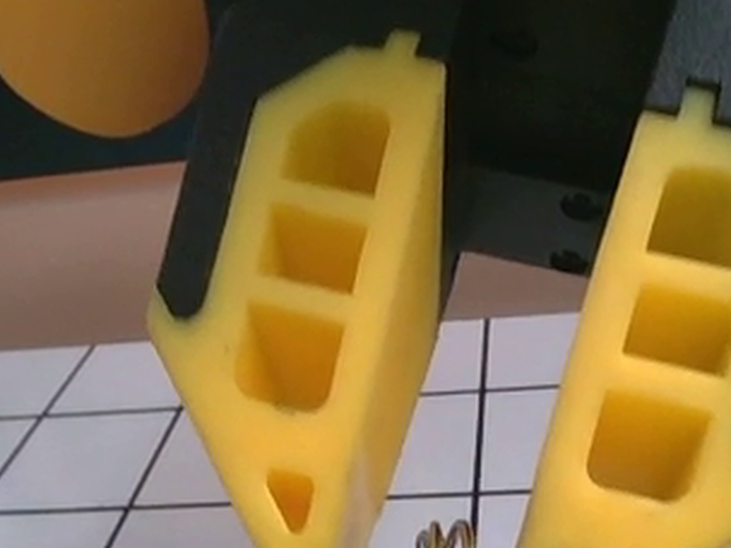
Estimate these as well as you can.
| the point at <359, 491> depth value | 4.0 inches |
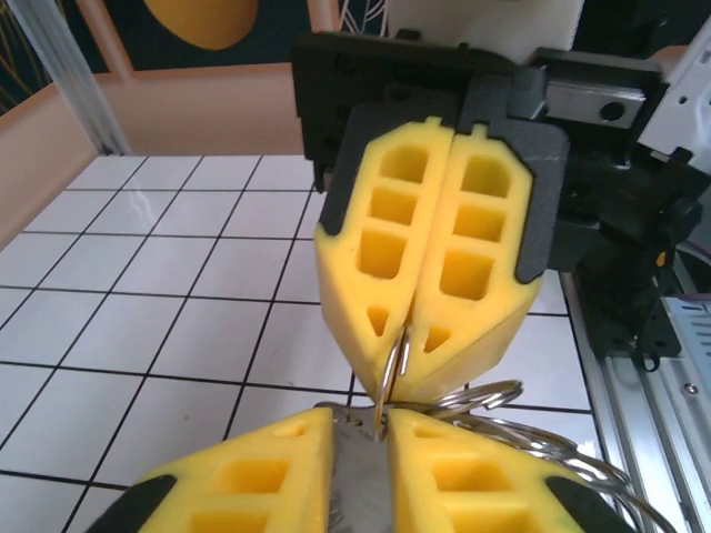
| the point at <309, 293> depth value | 18.7 inches |
